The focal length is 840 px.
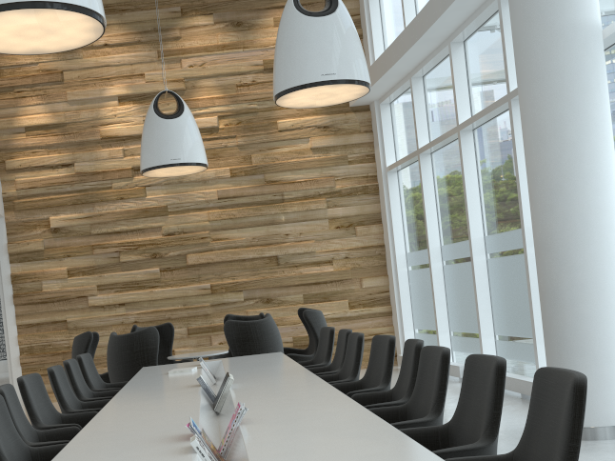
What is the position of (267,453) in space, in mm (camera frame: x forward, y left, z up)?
(3261, 157, -877)

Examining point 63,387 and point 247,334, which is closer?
point 63,387

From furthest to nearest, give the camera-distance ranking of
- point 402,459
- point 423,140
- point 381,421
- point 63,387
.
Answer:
1. point 423,140
2. point 63,387
3. point 381,421
4. point 402,459

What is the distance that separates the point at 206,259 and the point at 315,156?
8.07 feet

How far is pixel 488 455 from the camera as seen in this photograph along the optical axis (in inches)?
134

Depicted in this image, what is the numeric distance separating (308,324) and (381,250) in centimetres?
363

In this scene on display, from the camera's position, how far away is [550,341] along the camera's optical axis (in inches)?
266

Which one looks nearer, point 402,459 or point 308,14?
point 402,459

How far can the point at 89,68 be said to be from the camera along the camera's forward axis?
1384 cm

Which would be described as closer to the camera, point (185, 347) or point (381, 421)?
point (381, 421)

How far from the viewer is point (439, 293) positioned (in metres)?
12.2

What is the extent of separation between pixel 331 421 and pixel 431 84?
345 inches

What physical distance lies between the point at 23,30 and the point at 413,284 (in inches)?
366

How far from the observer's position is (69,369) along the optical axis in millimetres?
7277

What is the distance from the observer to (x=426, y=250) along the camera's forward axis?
42.0 feet

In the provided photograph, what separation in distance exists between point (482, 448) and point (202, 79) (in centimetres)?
1118

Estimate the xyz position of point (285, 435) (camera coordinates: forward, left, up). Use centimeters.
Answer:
(365, 10, -90)

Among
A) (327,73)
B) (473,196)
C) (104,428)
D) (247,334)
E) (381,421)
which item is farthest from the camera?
(473,196)

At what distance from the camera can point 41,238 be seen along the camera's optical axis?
44.5 feet

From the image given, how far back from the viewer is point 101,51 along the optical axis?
13888mm

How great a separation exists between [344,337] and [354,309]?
6.07 m

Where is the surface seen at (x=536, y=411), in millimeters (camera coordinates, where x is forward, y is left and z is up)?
(3274, -878, -698)

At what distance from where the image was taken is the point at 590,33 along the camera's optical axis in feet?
22.1
